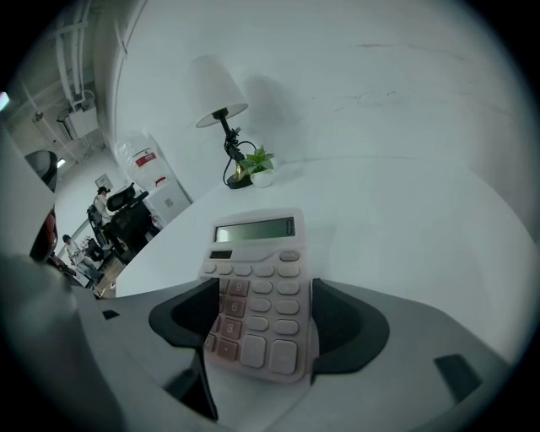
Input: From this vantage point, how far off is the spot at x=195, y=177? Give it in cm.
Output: Depth: 75.6 cm.
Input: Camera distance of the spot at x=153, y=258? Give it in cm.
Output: It's about 26.2 cm away.
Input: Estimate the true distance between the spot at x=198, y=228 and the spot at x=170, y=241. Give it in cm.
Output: Roughly 9.9 cm in a straight line.
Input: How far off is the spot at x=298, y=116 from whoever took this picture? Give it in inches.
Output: Close to 12.6 in.
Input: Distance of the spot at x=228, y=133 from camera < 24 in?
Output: yes
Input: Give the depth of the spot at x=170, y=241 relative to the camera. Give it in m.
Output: 0.291 m, roughly.
